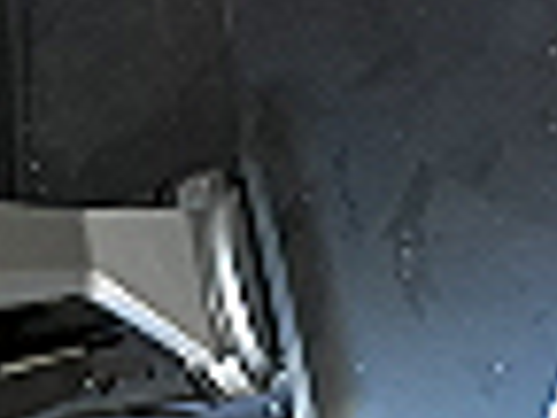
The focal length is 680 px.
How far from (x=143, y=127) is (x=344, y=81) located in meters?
0.147

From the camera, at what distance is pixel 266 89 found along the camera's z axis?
0.433 meters

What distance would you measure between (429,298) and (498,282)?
37 mm

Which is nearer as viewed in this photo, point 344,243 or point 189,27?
point 344,243

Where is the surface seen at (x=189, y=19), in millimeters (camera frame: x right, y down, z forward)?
(-65, -134, 493)

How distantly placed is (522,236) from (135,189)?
247 mm

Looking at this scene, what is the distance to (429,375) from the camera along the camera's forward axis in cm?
38.1

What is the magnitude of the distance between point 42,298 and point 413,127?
0.250m

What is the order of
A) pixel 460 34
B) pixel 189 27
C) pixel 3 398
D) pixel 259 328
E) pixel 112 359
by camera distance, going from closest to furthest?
pixel 3 398, pixel 112 359, pixel 259 328, pixel 460 34, pixel 189 27

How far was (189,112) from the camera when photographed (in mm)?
472

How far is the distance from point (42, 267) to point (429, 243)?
237 mm

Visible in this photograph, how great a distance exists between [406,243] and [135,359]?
7.13 inches

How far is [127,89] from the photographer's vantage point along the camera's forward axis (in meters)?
0.490

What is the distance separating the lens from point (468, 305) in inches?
15.09

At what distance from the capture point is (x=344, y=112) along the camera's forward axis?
0.419m

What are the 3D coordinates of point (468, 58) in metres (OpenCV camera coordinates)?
(0.105, -0.084, 0.408)

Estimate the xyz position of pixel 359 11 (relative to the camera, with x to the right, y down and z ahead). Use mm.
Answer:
(47, -117, 428)

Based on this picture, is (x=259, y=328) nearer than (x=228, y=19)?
Yes

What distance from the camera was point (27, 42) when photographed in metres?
0.528

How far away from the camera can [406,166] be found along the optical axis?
404 mm

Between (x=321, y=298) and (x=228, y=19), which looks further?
(x=228, y=19)

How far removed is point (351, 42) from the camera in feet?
1.396

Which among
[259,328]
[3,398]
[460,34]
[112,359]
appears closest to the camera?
[3,398]
